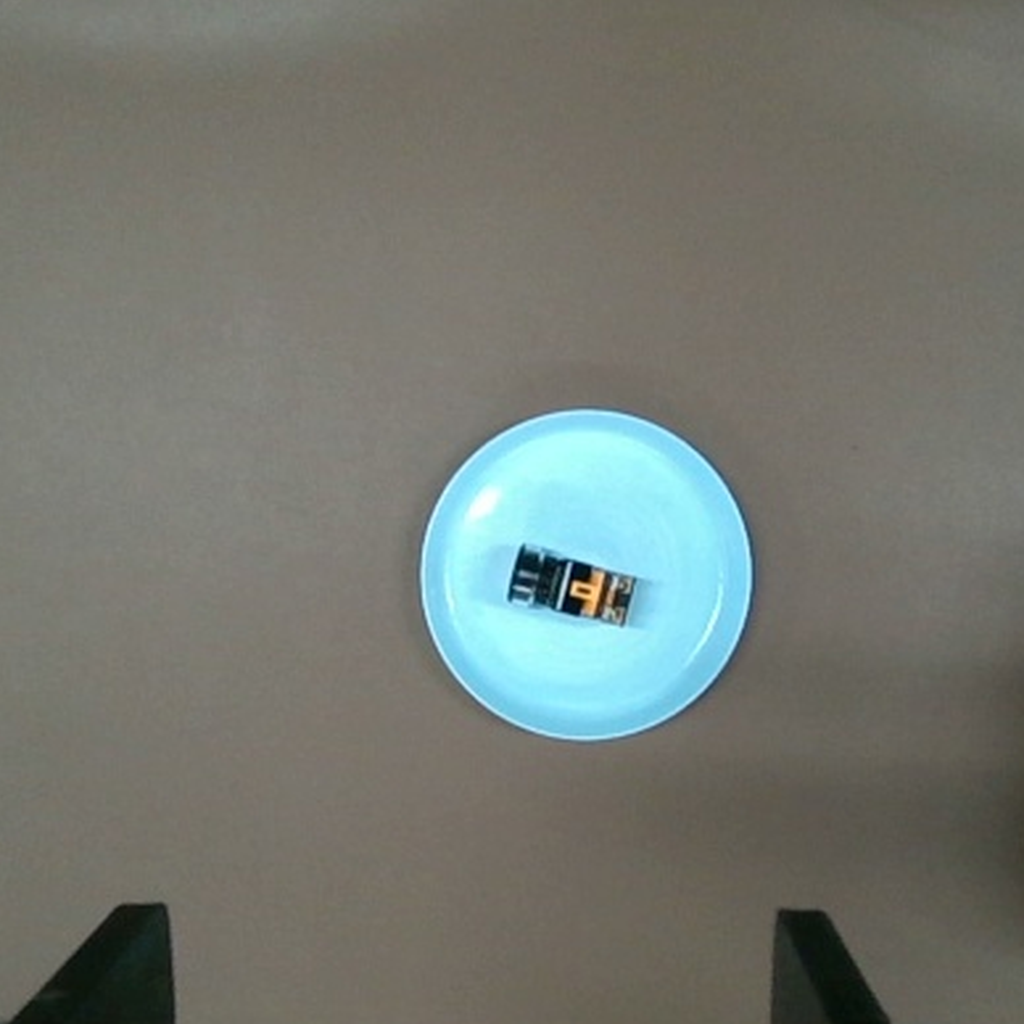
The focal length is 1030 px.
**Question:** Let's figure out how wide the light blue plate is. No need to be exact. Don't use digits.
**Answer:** one hundred eighty-five millimetres

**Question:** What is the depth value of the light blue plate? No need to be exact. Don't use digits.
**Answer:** five hundred eighty-eight millimetres

